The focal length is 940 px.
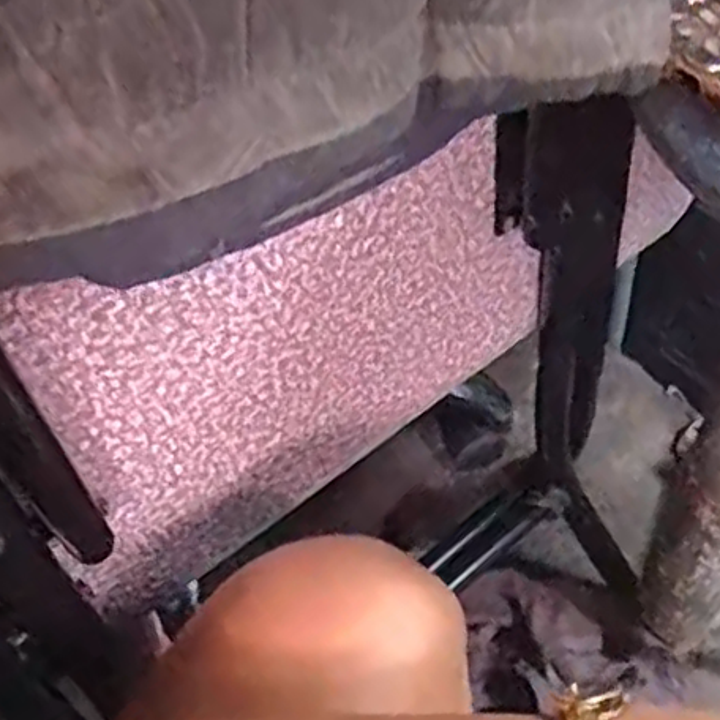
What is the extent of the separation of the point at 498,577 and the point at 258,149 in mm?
589

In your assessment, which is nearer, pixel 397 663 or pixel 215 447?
pixel 397 663

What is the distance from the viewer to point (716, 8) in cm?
33.8

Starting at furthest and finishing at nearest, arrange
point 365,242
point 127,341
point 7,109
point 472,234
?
point 472,234 → point 365,242 → point 127,341 → point 7,109

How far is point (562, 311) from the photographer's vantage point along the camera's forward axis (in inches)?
21.88

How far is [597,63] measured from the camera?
265mm

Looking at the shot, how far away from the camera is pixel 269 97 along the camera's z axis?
21.0 centimetres

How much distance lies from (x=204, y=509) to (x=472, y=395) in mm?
441

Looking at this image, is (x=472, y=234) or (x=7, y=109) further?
(x=472, y=234)

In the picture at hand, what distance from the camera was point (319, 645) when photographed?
13.53 inches

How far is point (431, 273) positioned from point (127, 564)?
0.20 meters

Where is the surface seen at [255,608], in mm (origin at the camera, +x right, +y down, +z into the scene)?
(-40, 96, 359)

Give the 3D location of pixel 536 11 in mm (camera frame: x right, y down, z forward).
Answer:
(46, -90, 250)

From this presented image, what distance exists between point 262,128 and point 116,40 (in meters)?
0.03

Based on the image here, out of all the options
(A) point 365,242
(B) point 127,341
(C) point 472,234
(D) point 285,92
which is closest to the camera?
(D) point 285,92

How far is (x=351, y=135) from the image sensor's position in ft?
0.76

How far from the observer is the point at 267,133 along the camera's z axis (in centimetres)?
21.0

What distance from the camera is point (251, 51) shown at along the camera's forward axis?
0.670 feet

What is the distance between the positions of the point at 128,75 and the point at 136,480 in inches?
10.05

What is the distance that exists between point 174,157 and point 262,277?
199 mm

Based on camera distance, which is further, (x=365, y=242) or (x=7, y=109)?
(x=365, y=242)

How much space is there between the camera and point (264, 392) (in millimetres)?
439

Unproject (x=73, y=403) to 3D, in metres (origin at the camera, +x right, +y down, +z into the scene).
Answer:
(-0.107, 0.018, 0.371)
